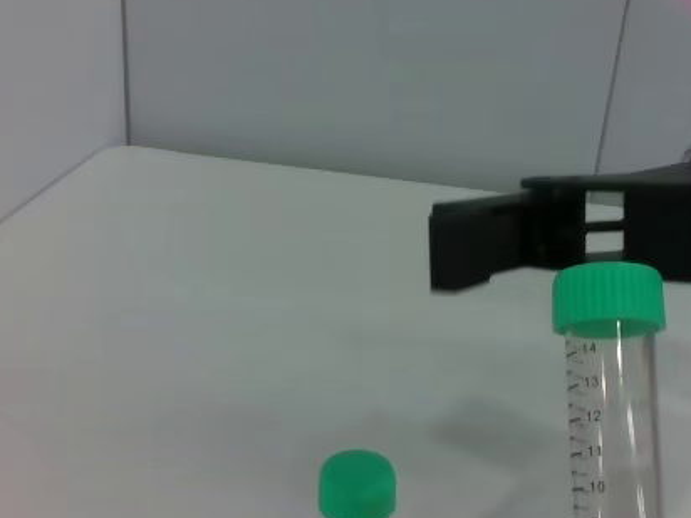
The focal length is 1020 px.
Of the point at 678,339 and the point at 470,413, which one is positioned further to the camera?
the point at 678,339

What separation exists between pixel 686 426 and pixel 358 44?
0.396 metres

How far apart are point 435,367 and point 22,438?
0.212m

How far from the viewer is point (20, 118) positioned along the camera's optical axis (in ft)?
2.203

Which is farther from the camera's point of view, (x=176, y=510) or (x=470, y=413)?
(x=470, y=413)

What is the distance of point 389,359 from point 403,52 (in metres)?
0.305

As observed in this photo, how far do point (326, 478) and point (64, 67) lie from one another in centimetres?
52.5

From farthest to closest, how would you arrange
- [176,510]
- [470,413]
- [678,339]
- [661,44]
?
1. [661,44]
2. [678,339]
3. [470,413]
4. [176,510]

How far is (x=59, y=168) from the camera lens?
29.23 inches

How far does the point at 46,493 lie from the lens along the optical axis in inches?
17.10

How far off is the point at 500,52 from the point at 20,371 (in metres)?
0.426

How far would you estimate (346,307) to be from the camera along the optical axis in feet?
1.989

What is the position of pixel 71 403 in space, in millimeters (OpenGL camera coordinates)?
(-131, -69, -497)

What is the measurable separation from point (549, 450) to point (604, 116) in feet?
1.187

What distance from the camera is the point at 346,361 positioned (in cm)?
55.0

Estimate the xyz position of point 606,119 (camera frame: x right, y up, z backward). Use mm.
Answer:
(198, 106, -774)

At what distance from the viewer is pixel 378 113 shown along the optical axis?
2.620 ft

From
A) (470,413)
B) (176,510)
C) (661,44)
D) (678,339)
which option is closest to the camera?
(176,510)

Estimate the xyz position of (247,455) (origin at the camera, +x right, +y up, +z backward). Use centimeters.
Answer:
(-4.5, -9.0, -46.9)

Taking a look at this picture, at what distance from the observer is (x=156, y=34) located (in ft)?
2.621

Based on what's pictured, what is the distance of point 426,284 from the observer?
64.3 centimetres

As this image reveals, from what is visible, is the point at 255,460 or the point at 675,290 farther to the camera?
the point at 675,290

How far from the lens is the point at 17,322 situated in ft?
1.841
